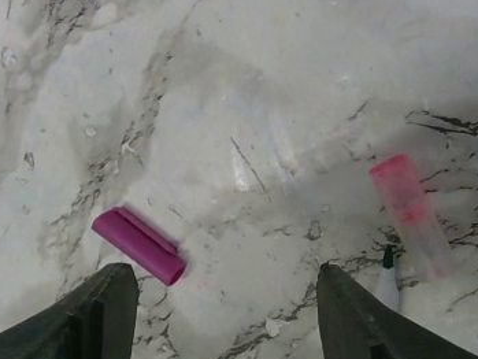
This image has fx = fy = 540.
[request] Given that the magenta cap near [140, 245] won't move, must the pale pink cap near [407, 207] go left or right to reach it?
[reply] left
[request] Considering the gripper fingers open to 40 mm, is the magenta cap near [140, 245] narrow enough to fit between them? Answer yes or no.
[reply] yes
